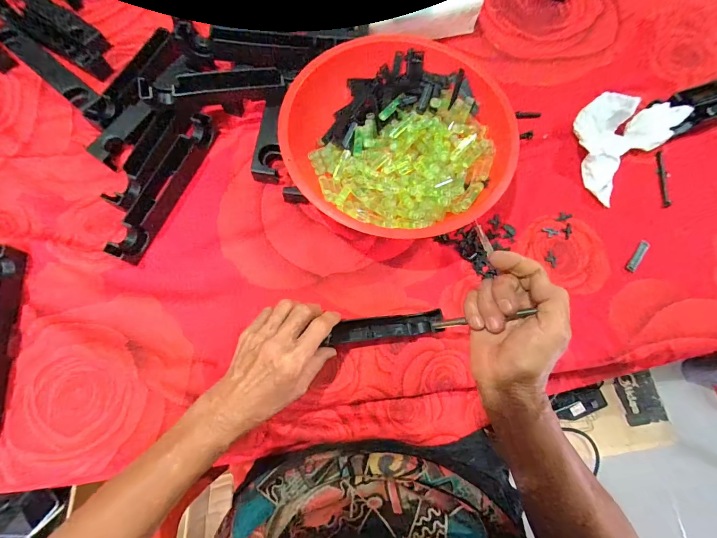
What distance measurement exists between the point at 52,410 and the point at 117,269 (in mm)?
151

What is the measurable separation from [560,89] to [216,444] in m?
0.583

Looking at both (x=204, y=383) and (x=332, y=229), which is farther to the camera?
(x=332, y=229)

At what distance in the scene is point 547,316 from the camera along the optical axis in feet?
0.847

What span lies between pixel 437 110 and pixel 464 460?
1.312ft

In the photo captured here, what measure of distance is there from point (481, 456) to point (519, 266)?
0.227 m

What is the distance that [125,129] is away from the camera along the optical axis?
1.332 feet

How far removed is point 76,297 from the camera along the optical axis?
0.369 metres

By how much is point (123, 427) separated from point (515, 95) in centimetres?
60.4

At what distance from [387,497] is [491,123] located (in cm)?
39.4

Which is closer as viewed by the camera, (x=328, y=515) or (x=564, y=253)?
(x=328, y=515)

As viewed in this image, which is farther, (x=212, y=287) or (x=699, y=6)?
(x=699, y=6)

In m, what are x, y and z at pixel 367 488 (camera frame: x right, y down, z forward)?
(0.008, 0.192, 0.299)

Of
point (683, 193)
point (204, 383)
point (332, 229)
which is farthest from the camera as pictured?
point (683, 193)

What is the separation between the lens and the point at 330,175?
1.311 ft

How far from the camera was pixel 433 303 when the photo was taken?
15.42 inches

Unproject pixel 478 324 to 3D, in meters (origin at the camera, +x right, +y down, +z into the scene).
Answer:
(0.106, 0.049, 0.303)

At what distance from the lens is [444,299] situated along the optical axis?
0.394m

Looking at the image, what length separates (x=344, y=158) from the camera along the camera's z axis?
40.4cm

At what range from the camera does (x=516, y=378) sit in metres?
0.265

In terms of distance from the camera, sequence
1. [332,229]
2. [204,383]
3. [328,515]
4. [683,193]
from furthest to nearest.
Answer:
[683,193]
[332,229]
[204,383]
[328,515]

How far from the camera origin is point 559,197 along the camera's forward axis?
0.434 meters

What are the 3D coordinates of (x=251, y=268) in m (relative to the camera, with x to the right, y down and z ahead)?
(-0.121, -0.001, 0.386)
